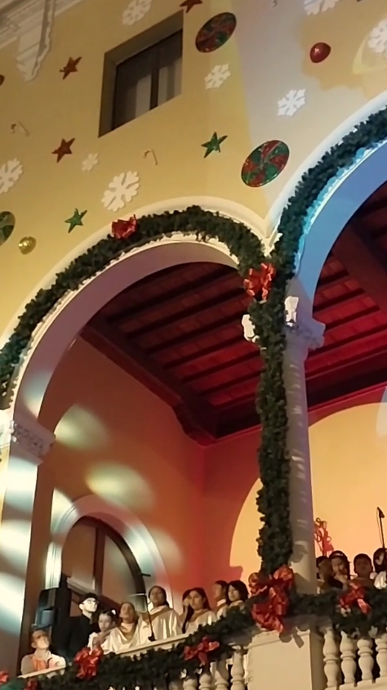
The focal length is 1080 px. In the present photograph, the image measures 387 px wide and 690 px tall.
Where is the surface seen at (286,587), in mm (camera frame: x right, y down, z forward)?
(567, 1475, 6482)

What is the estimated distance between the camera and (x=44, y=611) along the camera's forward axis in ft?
29.4

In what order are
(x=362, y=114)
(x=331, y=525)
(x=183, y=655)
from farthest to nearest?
(x=331, y=525) → (x=362, y=114) → (x=183, y=655)

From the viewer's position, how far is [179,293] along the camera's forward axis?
36.2ft

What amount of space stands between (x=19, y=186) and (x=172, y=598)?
451 cm

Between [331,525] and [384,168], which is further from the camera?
[331,525]

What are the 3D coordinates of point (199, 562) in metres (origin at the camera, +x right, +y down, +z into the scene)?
(0.07, 2.41, 11.86)

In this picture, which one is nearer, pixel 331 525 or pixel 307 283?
pixel 307 283

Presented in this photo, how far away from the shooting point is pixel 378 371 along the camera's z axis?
11.7 metres

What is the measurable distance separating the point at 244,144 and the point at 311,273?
1379 mm

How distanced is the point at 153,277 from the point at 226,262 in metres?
2.50

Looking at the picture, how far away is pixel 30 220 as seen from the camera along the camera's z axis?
32.6ft

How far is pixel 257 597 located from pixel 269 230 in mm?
2835

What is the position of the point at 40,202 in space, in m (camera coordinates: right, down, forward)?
(-1.39, -1.29, 9.97)

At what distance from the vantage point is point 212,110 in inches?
361

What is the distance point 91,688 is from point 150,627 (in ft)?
2.59

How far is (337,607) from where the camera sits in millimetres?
6402

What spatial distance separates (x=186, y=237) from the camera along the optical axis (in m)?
8.58

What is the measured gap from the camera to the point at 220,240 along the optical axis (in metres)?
8.35

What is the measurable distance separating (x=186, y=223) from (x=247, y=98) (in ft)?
4.06

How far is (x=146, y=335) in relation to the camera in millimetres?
11723

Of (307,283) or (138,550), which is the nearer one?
(307,283)

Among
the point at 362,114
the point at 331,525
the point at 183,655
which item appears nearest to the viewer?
the point at 183,655
